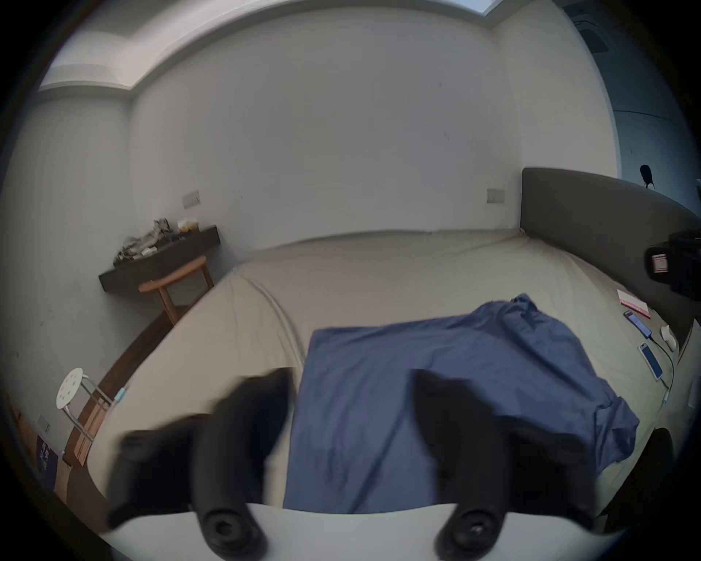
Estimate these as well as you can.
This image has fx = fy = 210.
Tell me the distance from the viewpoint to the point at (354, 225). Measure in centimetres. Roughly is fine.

~131cm

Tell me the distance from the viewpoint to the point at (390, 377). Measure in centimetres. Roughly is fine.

~36cm

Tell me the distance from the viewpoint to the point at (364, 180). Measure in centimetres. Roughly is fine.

~118cm

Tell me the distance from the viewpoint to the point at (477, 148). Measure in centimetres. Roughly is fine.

~105cm

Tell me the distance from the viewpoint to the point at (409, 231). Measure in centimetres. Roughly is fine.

~132cm

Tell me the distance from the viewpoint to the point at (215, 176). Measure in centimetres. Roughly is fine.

~111cm

